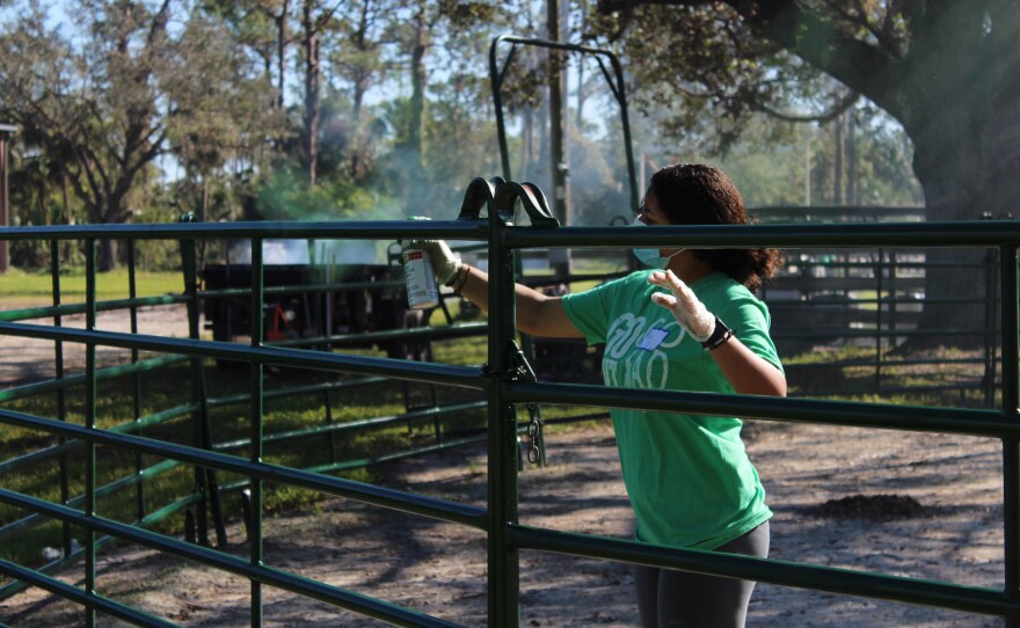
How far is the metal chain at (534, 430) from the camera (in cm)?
244.6
